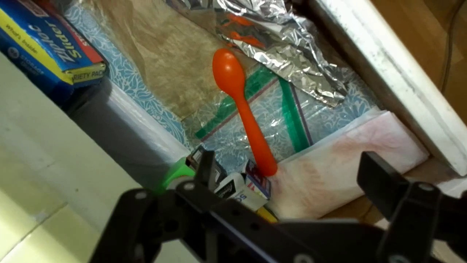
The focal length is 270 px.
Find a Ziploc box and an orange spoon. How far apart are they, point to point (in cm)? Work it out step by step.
Ziploc box: pixel (47, 49), depth ≈ 25.2 cm
Orange spoon: pixel (227, 69), depth ≈ 29.0 cm
Offset in the image plane ≈ 16.8 cm
Depth offset = 29.0 − 25.2 = 3.8 cm
Total distance = √(offset in the image plane² + depth offset²) = √(16.8² + 3.8²) = 17.2 cm
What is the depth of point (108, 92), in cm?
32.6
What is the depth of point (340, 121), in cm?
29.9
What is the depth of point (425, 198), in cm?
10.8
